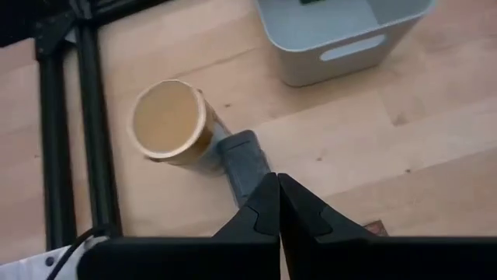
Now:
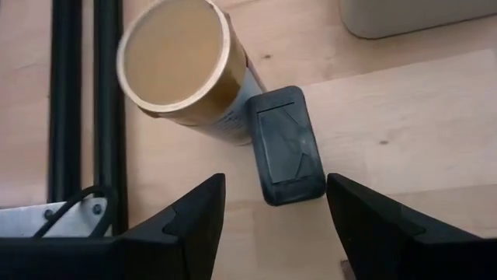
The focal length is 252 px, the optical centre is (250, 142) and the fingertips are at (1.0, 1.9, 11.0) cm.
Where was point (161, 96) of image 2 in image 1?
[162, 148]
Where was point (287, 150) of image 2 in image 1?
[249, 173]
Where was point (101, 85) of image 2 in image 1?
[92, 142]
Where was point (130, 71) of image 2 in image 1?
[139, 132]
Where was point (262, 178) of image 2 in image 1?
[234, 194]
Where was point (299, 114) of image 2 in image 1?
[253, 149]
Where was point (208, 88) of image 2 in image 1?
[193, 140]
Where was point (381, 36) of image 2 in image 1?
[306, 84]
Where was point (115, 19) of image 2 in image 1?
[98, 89]
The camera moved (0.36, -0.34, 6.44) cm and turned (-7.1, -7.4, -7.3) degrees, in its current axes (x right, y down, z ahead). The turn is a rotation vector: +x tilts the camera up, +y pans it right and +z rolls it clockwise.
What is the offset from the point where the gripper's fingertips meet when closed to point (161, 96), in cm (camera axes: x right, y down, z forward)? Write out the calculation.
In image 1: (162, 148)
Lens distortion: small
With the camera's turn undone = (162, 148) rotated by (7.1, 7.4, 7.3) degrees = (199, 108)
Parallax in x = 199 - 161 = 38 px
Pixels from centre = 199 - 250 = -51 px
Depth = (focal length * move right - pixels from centre * move ahead) / parallax = (252 * 0.36 - (-51) * 6.44) / 38 = (90.72 - (-328.44)) / 38 = 419.16 / 38 = 11.0 cm
Right of the camera = (x - centre x) * depth / focal length = (161 - 250) * 11.0 / 252 = -3.9 cm
Down from the camera = (y - centre y) * depth / focal length = (96 - 142) * 11.0 / 252 = -2.0 cm
From the fingertips = (right, down, depth) - fingertips = (-3.9, -2.0, 11.0) - (1.0, 1.9, 11.0) = (-4.9, -3.9, 0.0) cm
Between the fingers? no
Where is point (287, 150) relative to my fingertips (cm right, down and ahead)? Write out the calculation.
In image 1: (249, 173)
Lens distortion: small
With the camera's turn undone = (249, 173) rotated by (7.1, 7.4, 7.3) degrees = (280, 143)
Parallax in x = 280 - 287 = -7 px, too small to triangulate
Depth ≈ 12.3 cm
Right of the camera = (x - centre x) * depth / focal length = (287 - 250) * 12.3 / 252 = 1.8 cm
Down from the camera = (y - centre y) * depth / focal length = (150 - 142) * 12.3 / 252 = 0.4 cm
From the fingertips = (right, down, depth) - fingertips = (1.8, 0.4, 12.3) - (1.0, 1.9, 11.0) = (0.8, -1.5, 1.3) cm
Between the fingers? no
